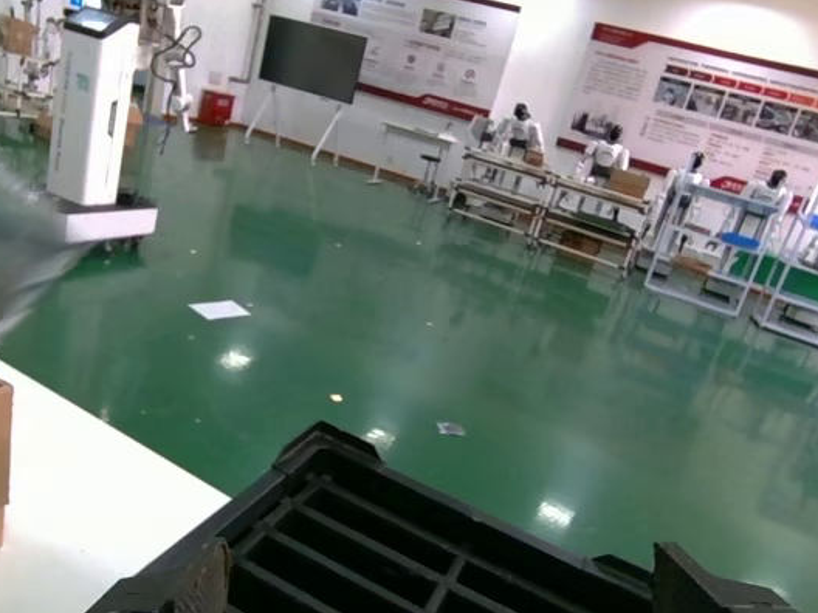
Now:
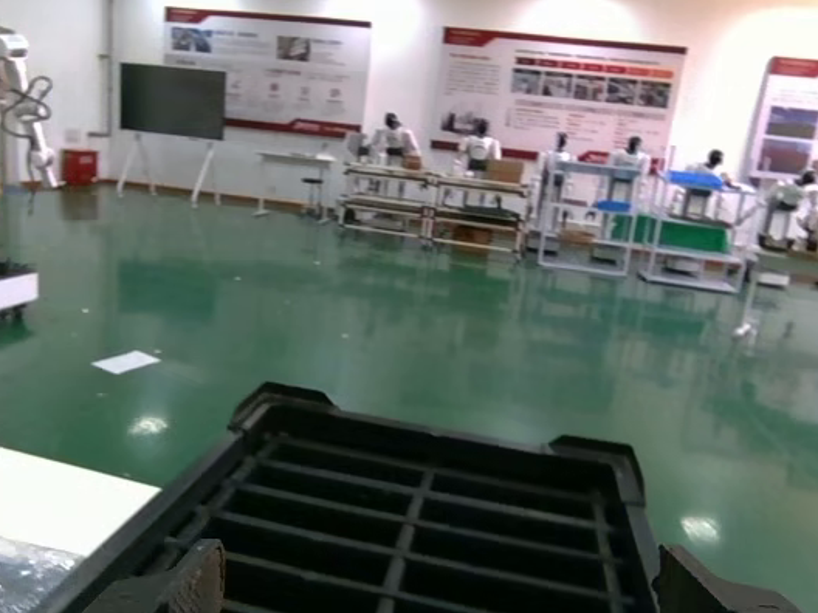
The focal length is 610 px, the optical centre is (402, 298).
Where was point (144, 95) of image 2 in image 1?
[287, 49]
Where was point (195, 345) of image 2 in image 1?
[286, 305]
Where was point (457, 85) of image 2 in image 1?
[597, 85]
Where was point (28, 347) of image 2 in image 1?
[138, 277]
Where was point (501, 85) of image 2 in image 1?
[643, 92]
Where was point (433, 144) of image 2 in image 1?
[559, 142]
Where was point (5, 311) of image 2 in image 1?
[124, 240]
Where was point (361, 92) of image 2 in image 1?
[497, 77]
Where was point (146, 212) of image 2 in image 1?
[267, 162]
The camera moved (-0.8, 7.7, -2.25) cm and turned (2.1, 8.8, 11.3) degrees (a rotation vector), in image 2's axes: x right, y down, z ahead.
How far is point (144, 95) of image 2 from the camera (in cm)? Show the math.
Match in image 1: (287, 49)
Lens distortion: small
With the camera's turn undone = (287, 49) rotated by (-2.1, -8.8, -11.3) degrees = (142, 101)
Parallax in y = 101 - 95 = 6 px, too small to triangulate
Estimated depth: about 754.0 cm
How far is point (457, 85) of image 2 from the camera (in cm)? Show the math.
Match in image 1: (597, 85)
Lens distortion: small
With the camera's turn undone = (597, 85) rotated by (-2.1, -8.8, -11.3) degrees = (456, 92)
Parallax in y = 92 - 85 = 7 px, too small to triangulate
Estimated depth: about 722.0 cm
